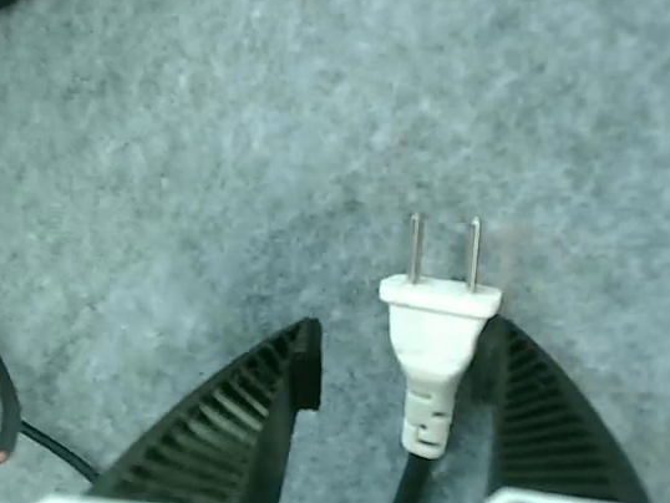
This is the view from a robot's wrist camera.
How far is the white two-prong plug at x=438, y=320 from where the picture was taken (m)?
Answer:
0.116 m.
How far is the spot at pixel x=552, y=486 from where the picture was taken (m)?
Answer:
0.080 m.
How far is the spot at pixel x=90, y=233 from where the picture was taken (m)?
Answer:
0.177 m.
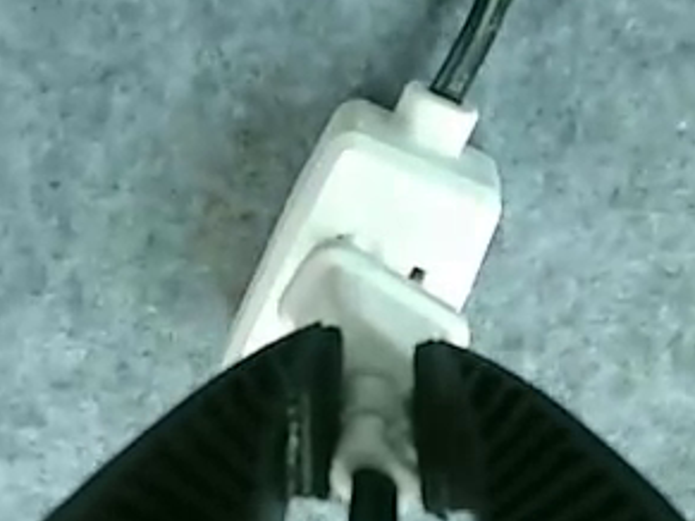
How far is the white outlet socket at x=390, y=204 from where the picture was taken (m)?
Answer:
0.148 m.
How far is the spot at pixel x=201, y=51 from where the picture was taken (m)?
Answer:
0.161 m.
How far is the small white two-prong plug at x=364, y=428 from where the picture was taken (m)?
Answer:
0.124 m.
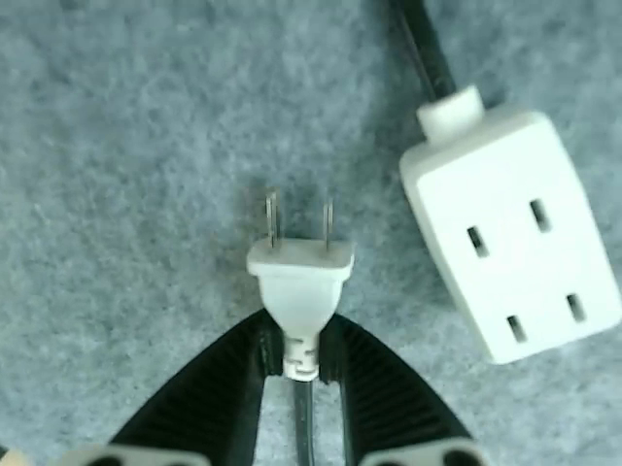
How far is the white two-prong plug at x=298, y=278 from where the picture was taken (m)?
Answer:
0.104 m.
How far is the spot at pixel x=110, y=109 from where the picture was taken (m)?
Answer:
0.097 m.
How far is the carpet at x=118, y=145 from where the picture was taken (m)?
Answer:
0.100 m.
